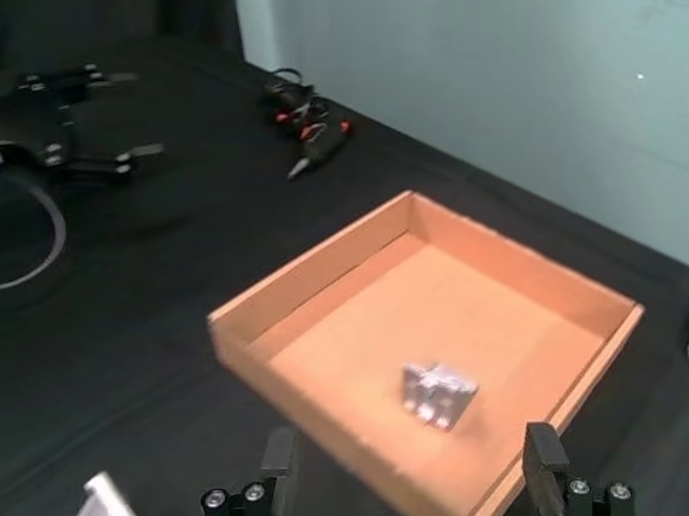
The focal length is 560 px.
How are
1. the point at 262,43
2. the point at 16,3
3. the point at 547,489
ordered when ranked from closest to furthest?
the point at 547,489
the point at 16,3
the point at 262,43

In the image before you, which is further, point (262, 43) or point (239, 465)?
point (262, 43)

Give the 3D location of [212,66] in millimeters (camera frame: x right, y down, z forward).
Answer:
(-175, -257, 754)

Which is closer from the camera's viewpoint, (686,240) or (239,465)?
(239,465)

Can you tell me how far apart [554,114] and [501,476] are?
0.604 metres

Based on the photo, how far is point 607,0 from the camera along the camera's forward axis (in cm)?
65.5

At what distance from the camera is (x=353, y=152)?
1.929ft

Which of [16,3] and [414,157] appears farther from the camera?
[16,3]

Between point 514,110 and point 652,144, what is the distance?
0.203m

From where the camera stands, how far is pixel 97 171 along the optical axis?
0.380 meters

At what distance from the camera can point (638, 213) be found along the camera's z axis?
75.0 centimetres

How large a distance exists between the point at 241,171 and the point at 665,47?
507 mm

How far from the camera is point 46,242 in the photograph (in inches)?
18.40

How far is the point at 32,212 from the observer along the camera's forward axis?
19.53 inches

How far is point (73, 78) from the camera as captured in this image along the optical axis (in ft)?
1.357

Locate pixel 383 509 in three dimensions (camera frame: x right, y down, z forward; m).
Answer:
(0.021, 0.135, 0.299)

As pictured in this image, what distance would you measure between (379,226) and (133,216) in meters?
0.217

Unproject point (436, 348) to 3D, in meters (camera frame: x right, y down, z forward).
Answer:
(0.063, 0.063, 0.383)

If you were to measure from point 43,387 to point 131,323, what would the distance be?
0.068 metres

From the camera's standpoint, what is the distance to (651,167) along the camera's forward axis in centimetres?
70.7

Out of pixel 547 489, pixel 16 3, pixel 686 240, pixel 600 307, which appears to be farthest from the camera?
pixel 16 3

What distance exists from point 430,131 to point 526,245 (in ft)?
1.736

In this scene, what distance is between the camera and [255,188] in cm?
53.4
